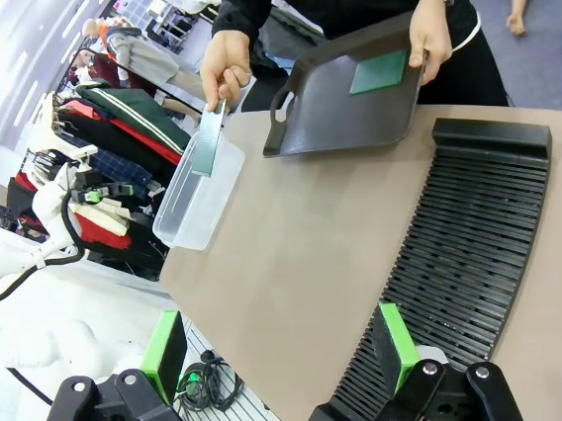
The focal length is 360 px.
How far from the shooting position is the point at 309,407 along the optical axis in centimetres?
51.3

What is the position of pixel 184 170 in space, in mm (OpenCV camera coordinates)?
(-281, -117, 1013)

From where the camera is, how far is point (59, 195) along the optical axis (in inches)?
32.20

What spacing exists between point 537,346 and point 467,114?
35.7 centimetres

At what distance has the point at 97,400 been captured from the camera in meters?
0.083

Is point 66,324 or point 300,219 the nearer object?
point 300,219

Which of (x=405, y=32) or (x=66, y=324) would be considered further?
(x=66, y=324)

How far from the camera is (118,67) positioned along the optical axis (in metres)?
2.951

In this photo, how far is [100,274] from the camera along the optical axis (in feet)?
7.128

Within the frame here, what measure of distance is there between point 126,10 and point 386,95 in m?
8.250

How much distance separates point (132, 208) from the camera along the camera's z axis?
2.070 meters

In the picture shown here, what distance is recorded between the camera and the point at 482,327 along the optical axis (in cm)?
35.6

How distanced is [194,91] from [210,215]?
108.00 inches

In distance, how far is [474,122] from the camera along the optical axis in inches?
17.21

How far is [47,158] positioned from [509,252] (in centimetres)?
209.6

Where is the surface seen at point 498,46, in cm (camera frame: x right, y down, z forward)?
(110.8, -83.4, 144.8)

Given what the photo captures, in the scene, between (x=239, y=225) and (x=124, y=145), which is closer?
(x=239, y=225)

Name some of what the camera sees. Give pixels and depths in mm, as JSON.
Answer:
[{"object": "black rack", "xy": [470, 245], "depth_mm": 409}]
